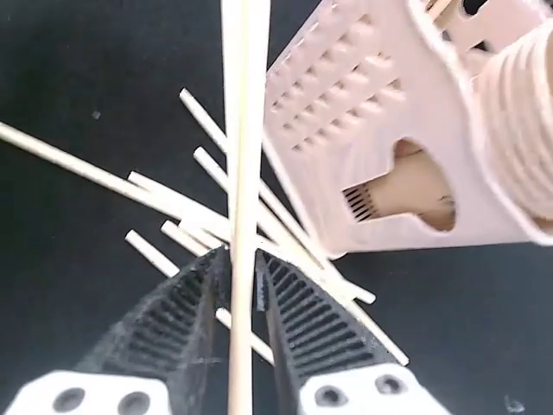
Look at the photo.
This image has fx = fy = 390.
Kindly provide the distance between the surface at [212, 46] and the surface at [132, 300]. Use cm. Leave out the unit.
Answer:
17.5
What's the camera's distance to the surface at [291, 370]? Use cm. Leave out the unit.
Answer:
8.4
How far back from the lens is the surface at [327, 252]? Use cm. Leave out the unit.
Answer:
28.5
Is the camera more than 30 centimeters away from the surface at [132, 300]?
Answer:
No.
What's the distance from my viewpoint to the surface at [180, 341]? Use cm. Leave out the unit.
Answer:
9.1
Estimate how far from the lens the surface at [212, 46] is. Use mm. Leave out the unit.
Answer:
271
